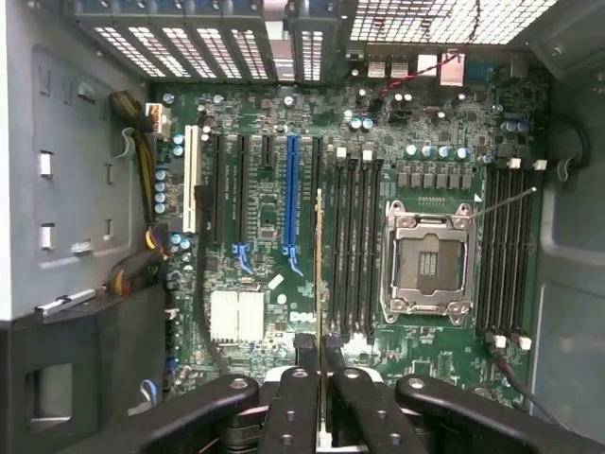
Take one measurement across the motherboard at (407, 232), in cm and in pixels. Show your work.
Actual size ≈ 30.7 cm
Edges: (170, 226), (537, 236)
Size in pixels = √((537 - 170)² + (236 - 226)²) = 367 px
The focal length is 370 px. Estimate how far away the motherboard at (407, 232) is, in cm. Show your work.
Distance from the camera = focal length × actual size / size in pixels = 370 × 30.7 / 367 = 31.0 cm
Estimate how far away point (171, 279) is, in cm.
30.9
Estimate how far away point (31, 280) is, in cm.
18.7
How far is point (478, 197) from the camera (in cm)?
30.7
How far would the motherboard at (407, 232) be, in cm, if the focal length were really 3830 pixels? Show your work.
Distance from the camera = focal length × actual size / size in pixels = 3830 × 30.7 / 367 = 320.4 cm
